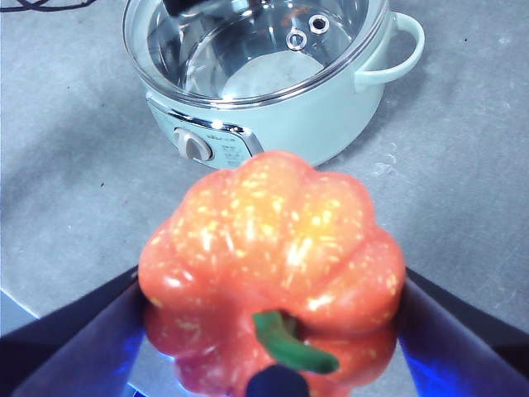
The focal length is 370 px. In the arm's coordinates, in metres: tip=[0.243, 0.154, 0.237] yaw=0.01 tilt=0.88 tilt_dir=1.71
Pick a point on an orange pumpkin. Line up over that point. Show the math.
Orange pumpkin: at (273, 240)
Going straight down, the gripper lands at: (270, 269)
Offset right in the picture ≈ 0.007 m
Offset up in the picture ≈ -0.008 m (measured in the arm's xy plane; from this camera angle, the point appears above the landing spot)
Picture right, in the arm's axes = (cos(yaw), sin(yaw)) = (cos(0.01), sin(0.01)) = (1.000, 0.010)
Picture up, in the arm's axes = (-sin(yaw), cos(yaw)) = (-0.010, 1.000)
Move = offset right · picture right + offset up · picture up = 0.007 · (1.000, 0.010) + (-0.008) · (-0.010, 1.000) = (0.007, -0.008) m
New position = tip + move = (0.243, 0.154) + (0.007, -0.008) = (0.250, 0.146) m
Length of the move = √(0.007² + (-0.008)²) = 0.011 m
Lined up before the move (within 0.02 m)? 0.011 < 0.02, so yes
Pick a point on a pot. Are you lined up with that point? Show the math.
Pot: at (331, 125)
Going straight down, the gripper lands at: (270, 269)
Offset right in the picture ≈ 0.034 m
Offset up in the picture ≈ 0.175 m
Picture right, in the arm's axes = (cos(yaw), sin(yaw)) = (cos(0.01), sin(0.01)) = (1.000, 0.010)
Picture up, in the arm's axes = (-sin(yaw), cos(yaw)) = (-0.010, 1.000)
Move = offset right · picture right + offset up · picture up = 0.034 · (1.000, 0.010) + 0.175 · (-0.010, 1.000) = (0.032, 0.175) m
New position = tip + move = (0.243, 0.154) + (0.032, 0.175) = (0.275, 0.329) m
Length of the move = √(0.032² + 0.175²) = 0.178 m
Lined up (within 0.02 m)? 0.178 ≥ 0.02, so no
